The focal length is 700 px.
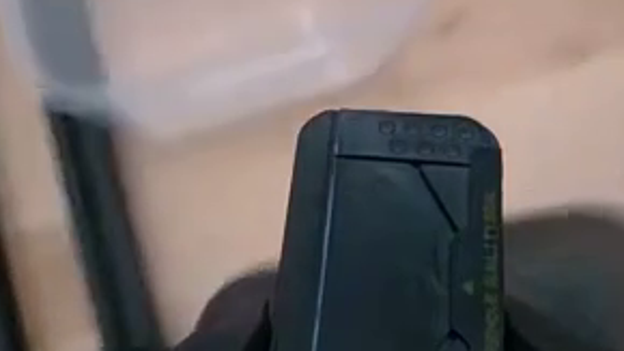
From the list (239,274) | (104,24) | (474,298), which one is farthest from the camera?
(104,24)

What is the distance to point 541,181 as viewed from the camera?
0.283 meters

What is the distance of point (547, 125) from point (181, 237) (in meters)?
0.156

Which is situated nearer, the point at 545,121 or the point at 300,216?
the point at 300,216

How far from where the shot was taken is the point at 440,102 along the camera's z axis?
29.0 centimetres

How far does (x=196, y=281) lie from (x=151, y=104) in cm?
7.7

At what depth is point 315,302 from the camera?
88 millimetres

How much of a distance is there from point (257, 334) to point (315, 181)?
0.022 m

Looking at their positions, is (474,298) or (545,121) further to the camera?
(545,121)

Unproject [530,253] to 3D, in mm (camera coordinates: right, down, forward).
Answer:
(60, 22, 194)

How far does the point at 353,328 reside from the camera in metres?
0.086

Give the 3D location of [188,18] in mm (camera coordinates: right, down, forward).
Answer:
(-53, -67, 300)

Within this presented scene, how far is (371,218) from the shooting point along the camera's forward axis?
93 mm

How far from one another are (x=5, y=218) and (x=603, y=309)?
22.8 cm

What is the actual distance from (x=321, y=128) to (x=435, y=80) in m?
0.200

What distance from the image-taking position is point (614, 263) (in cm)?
19.3

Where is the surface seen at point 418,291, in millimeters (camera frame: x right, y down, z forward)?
(13, 15, 88)

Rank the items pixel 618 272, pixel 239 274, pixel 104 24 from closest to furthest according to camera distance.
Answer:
pixel 618 272, pixel 239 274, pixel 104 24

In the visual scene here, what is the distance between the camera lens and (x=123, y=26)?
300 millimetres

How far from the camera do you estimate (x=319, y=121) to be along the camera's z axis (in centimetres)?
10.1

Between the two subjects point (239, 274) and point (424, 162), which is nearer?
point (424, 162)

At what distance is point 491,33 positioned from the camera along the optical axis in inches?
11.63

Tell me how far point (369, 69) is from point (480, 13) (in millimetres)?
53
